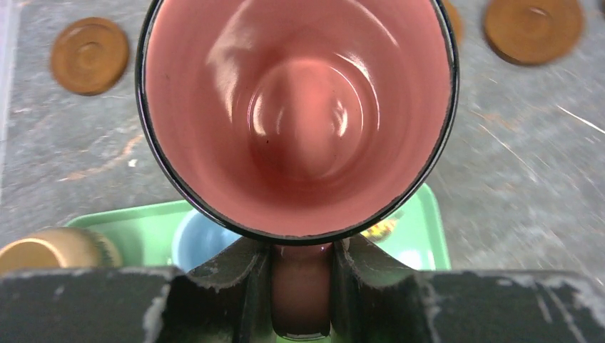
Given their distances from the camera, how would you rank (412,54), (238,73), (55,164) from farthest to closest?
(55,164) > (238,73) > (412,54)

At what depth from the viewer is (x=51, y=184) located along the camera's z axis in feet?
1.30

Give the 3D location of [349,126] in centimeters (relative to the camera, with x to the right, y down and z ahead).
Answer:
(1.7, -1.9, 12.6)

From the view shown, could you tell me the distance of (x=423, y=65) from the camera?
0.09 meters

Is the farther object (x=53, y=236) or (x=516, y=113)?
(x=516, y=113)

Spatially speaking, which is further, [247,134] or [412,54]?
[247,134]

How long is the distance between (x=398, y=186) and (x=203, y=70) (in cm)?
7.0

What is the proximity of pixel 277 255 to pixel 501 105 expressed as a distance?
0.36 meters

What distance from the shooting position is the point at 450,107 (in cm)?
8.0

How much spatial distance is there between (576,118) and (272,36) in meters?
0.40

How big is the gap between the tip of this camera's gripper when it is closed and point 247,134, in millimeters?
47

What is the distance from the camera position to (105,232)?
373mm

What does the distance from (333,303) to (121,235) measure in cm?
36.0

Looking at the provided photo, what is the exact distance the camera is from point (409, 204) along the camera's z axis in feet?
1.13

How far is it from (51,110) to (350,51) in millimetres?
473

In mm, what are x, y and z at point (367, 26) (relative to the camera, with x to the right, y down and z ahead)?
(19, -47, 98)

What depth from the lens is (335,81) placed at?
0.12 m

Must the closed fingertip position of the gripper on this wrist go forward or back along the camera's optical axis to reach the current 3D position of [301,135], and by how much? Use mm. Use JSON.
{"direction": "back", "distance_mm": 21}

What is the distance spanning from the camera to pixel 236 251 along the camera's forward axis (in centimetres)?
8.9

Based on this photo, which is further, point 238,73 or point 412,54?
point 238,73

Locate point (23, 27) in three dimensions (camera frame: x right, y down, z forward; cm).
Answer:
(-40.7, -20.7, 43.9)

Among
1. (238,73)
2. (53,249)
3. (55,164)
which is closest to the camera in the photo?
(238,73)

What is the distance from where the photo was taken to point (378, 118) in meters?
0.12

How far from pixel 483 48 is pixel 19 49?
0.62 metres

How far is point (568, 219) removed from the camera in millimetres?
330

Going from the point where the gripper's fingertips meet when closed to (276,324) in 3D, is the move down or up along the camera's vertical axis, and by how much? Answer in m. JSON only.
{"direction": "down", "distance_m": 0.032}

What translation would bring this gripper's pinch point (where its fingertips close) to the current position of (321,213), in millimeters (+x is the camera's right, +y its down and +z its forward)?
(6, -5, -49)
